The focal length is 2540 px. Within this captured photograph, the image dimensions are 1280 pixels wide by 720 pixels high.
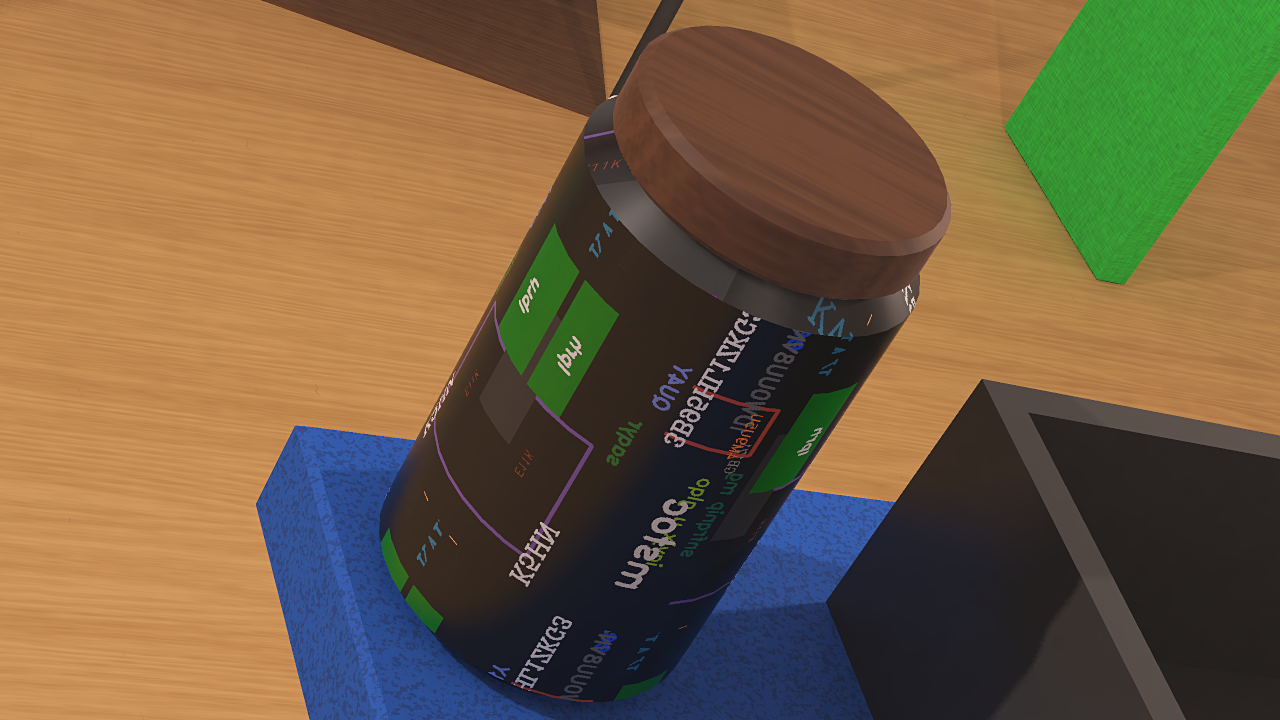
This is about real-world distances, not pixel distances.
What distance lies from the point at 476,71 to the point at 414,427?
1.842ft

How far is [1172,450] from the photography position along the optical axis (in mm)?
589

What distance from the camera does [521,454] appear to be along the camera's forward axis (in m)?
0.505

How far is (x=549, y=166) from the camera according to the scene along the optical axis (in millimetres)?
2435

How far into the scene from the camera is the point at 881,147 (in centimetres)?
50.1

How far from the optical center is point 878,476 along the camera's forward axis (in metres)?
2.289

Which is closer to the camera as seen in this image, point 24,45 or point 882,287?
point 882,287

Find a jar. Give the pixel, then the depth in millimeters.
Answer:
(661, 362), 482 millimeters

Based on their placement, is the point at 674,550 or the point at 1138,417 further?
the point at 1138,417

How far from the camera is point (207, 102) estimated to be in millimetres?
2261

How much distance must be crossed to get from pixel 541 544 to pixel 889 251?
0.095 m

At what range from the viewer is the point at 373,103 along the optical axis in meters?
2.381

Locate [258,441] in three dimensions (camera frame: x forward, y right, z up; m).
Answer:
(1.951, -0.293, -0.063)

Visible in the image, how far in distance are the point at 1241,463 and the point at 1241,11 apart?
2.100m

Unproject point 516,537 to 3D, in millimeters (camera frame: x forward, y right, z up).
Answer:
(512, -25, -36)

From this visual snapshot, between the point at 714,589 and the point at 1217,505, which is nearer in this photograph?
the point at 714,589

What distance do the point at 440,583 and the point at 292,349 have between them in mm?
1546

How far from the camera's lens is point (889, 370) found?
243.2 centimetres
